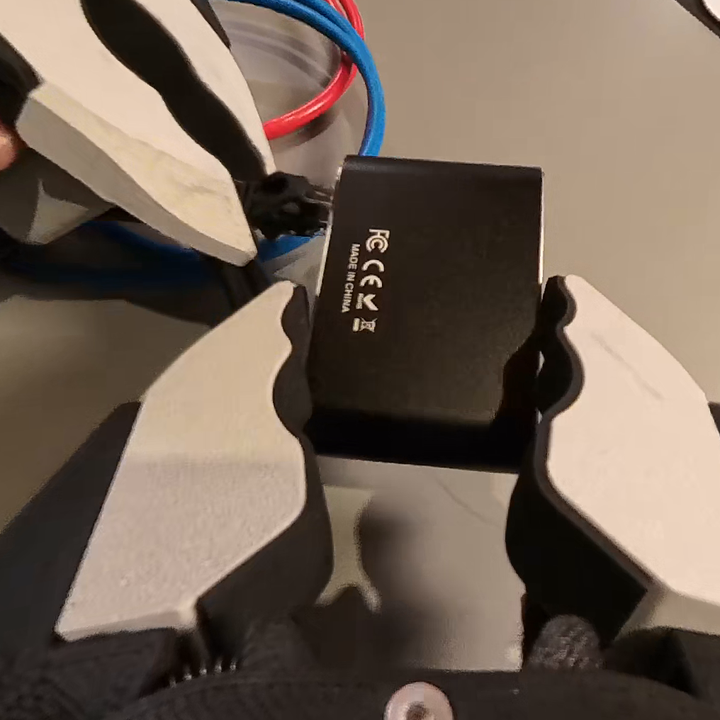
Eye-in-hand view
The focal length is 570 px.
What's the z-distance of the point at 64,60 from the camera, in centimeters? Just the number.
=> 13
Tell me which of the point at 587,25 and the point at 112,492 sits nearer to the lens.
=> point at 112,492
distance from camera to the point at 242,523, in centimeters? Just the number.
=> 8
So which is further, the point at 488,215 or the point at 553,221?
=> point at 553,221
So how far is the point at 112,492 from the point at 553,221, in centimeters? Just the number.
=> 20
